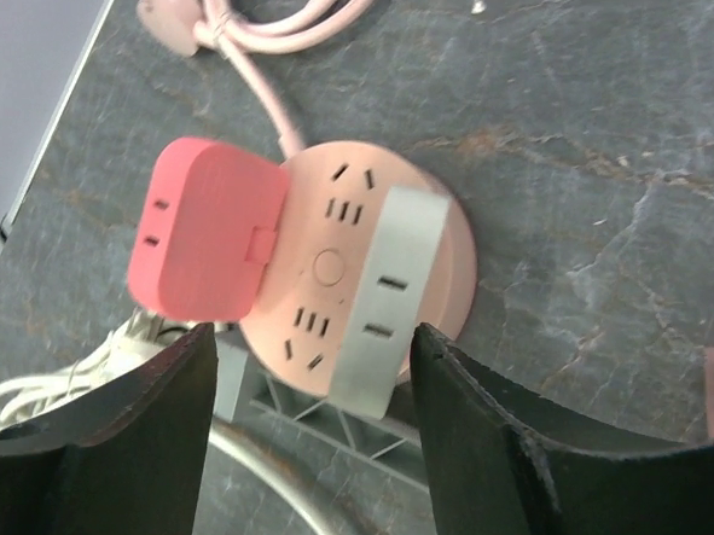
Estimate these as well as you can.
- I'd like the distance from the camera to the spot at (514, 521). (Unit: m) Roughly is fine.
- about 0.07 m
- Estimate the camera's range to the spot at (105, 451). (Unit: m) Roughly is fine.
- about 0.07 m
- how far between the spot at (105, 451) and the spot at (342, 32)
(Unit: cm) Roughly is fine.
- about 22 cm
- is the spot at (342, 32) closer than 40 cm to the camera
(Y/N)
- Y
